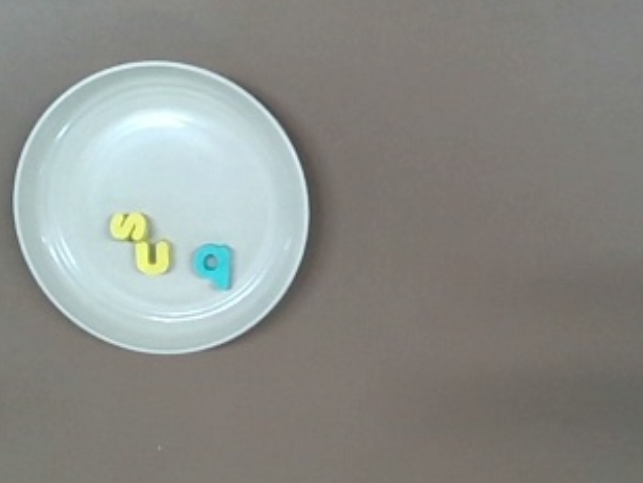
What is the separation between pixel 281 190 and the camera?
0.55 m

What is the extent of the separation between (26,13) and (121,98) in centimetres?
8.7

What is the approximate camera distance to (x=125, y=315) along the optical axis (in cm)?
56.8

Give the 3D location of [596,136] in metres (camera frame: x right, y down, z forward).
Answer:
(0.187, -0.072, 0.548)

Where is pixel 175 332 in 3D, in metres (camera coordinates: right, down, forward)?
(-0.102, 0.064, 0.566)

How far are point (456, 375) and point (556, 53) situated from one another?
235 millimetres

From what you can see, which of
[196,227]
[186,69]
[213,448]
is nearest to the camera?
[186,69]

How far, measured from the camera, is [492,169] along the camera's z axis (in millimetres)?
554

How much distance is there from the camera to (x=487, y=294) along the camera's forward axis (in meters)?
0.57

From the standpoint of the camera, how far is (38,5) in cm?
54.0

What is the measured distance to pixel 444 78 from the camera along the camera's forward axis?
1.782 feet

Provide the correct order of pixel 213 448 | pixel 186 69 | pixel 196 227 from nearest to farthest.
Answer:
1. pixel 186 69
2. pixel 196 227
3. pixel 213 448

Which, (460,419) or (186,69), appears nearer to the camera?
(186,69)

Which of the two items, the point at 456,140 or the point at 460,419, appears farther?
the point at 460,419

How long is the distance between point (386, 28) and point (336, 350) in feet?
0.74

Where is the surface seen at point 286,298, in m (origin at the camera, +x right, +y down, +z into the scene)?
(-0.025, 0.041, 0.574)

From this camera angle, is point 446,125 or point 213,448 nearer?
point 446,125

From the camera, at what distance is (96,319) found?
0.56m

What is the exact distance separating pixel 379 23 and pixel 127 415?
333mm

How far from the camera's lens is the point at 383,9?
53.6cm

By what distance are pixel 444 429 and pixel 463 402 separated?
0.082 feet

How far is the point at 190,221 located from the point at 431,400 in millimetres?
217

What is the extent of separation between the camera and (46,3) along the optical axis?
54.0cm
